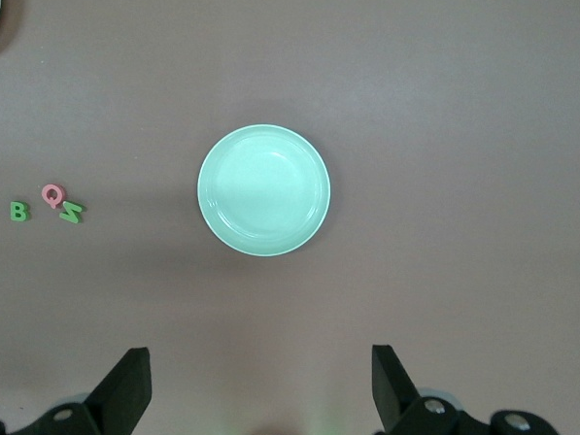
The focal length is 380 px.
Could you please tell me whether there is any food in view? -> No, there is no food in view.
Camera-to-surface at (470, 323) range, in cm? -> Approx. 61.9 cm
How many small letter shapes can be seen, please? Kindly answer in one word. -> Three
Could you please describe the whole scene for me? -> A round mint-green plate sits on a plain grey-brown surface, with a small group of green and pink letters off to its left. Black gripper fingers reach in from the bottom corners of the view.
